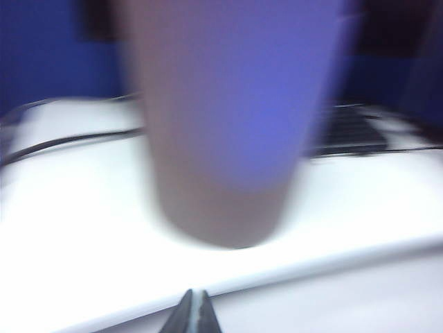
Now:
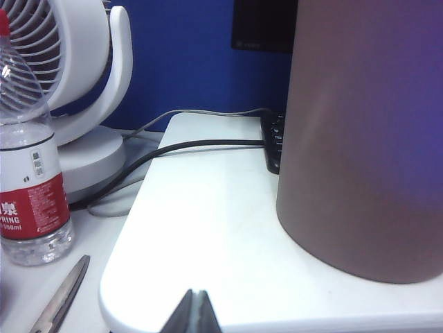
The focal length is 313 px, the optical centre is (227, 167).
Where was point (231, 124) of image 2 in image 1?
[107, 112]
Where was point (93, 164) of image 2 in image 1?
out of view
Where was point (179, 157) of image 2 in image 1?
[48, 155]
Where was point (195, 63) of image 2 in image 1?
[57, 47]
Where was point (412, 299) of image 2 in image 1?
[253, 258]
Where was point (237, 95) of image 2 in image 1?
[111, 79]
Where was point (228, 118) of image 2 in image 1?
[104, 104]
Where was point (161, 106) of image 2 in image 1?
[25, 96]
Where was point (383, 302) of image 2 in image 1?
[231, 265]
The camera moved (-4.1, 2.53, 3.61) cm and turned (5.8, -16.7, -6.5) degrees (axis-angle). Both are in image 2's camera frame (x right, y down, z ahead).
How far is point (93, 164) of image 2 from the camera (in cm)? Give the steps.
Same point in image 1: out of view, so can't triangulate
Depth: about 39.2 cm
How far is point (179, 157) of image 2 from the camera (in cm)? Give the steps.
Same point in image 1: (48, 155)
Lens distortion: small
With the camera's turn undone = (48, 155) rotated by (-5.8, 16.7, 6.5) degrees = (155, 173)
Disparity in x = 155 - 179 = -24 px
Pixels from centre = 155 - 227 = -72 px
Depth = (focal length * move right - pixels from centre * move ahead) / disparity = (313 * (-4.1) - (-72) * 3.61) / (-24) = (-1283.3 - (-259.92)) / (-24) = -1023.38 / (-24) = 42.6 cm
